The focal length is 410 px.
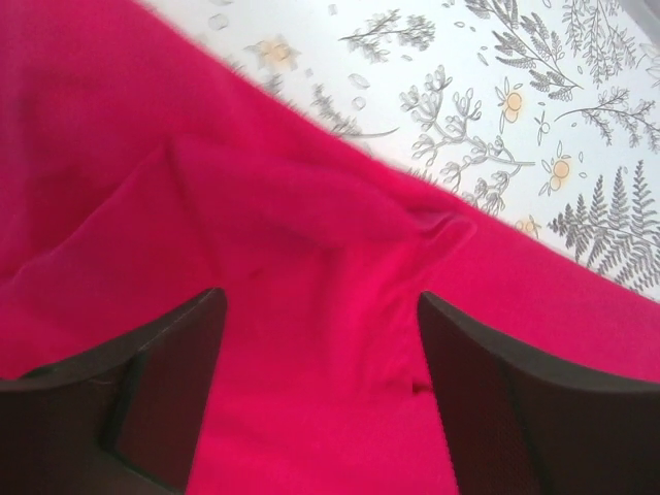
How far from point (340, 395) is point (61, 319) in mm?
150

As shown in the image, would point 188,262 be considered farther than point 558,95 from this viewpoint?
No

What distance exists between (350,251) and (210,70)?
110mm

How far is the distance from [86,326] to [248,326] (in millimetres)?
77

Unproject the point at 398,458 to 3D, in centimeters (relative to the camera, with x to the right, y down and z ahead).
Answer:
(4.9, 13.2, 25.5)

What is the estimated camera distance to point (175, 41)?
17.6 centimetres

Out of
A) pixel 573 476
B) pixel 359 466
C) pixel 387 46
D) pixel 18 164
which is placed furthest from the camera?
pixel 359 466

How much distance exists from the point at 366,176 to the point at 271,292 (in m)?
0.079

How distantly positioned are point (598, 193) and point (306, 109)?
212mm

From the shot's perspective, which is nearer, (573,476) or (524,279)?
(573,476)

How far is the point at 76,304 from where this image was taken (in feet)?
0.615

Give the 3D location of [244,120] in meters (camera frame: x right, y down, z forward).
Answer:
(-0.036, -0.062, 0.190)

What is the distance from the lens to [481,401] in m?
0.089

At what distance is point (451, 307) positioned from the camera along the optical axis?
0.122 metres

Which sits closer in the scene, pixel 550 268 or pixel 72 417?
pixel 72 417

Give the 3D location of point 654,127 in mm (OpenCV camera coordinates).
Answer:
(233, -87, 280)

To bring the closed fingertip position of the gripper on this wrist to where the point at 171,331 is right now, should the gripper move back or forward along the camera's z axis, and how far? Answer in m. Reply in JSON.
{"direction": "back", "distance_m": 0.049}

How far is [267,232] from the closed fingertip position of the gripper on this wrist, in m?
0.065

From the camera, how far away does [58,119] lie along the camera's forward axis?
173 mm

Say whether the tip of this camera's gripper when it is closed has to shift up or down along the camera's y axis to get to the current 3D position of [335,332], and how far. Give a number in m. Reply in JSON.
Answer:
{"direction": "down", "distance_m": 0.027}

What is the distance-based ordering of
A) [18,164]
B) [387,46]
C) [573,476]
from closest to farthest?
[573,476] → [18,164] → [387,46]

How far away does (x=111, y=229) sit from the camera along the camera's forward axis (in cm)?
18.7

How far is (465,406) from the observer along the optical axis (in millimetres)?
98

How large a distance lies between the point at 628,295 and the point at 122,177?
13.26 inches

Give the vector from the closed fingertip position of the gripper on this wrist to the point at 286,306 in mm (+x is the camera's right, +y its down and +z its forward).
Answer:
(-18, 12, 67)

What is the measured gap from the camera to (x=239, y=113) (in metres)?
0.189

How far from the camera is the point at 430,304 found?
0.426ft
